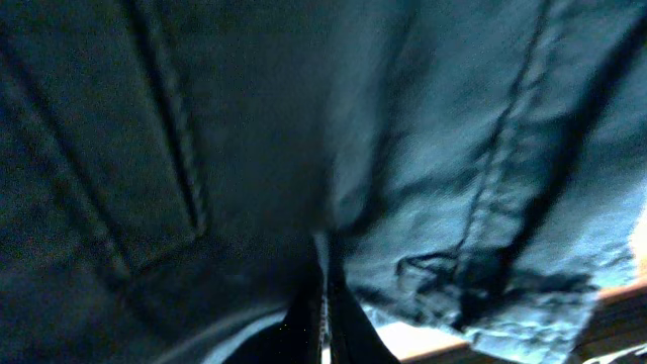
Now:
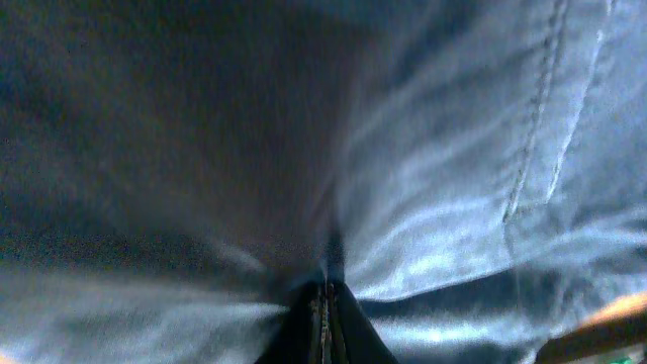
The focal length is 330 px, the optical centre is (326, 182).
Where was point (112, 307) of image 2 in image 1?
out of view
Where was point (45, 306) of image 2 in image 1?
out of view
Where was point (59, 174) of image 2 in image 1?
out of view
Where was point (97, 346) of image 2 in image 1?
out of view
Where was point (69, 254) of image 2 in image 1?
out of view
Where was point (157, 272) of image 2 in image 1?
out of view
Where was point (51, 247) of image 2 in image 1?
out of view
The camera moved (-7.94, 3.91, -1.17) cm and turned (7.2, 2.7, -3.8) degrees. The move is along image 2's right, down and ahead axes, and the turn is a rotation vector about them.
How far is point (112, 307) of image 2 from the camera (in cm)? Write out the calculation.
In image 1: out of view, so can't triangulate
Estimated depth ≈ 11.1 cm
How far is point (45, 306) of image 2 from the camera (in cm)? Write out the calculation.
In image 1: out of view, so can't triangulate
Estimated depth ≈ 10.3 cm
